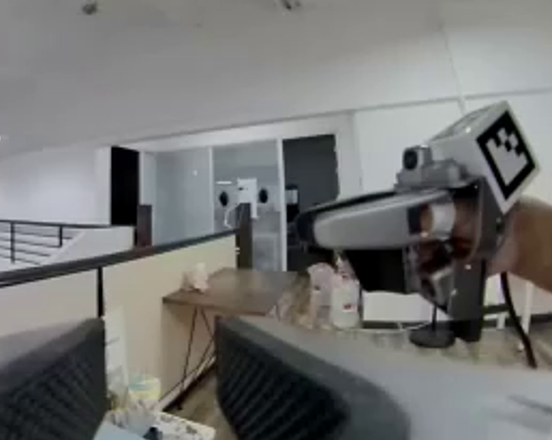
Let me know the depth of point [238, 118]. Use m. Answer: about 3.591 m
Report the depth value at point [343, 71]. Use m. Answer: about 3.401 m
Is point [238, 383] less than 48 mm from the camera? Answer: no
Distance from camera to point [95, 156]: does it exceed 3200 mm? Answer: yes
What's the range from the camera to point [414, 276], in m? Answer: about 0.304 m
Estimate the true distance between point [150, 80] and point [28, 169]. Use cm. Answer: about 319.3 cm
